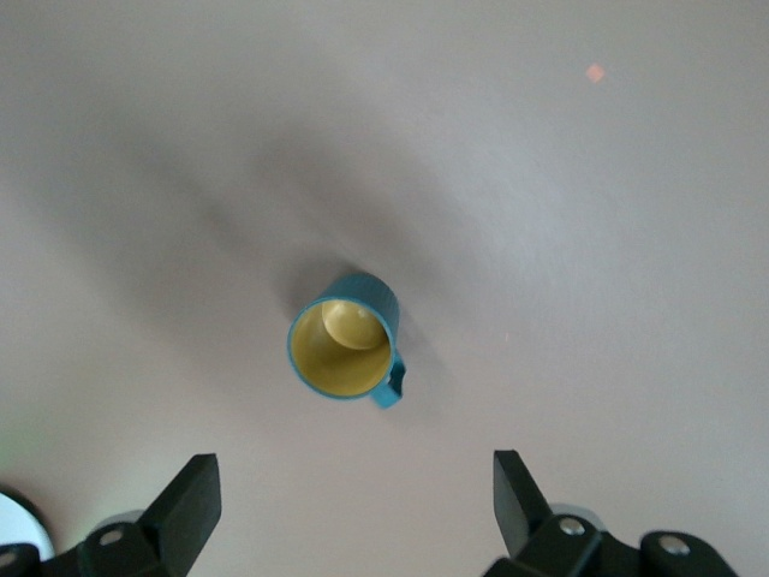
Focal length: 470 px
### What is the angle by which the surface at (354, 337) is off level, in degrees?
4

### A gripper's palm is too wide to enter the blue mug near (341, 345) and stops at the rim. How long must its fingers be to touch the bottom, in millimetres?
85

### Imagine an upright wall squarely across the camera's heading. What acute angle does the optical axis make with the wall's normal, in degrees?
75

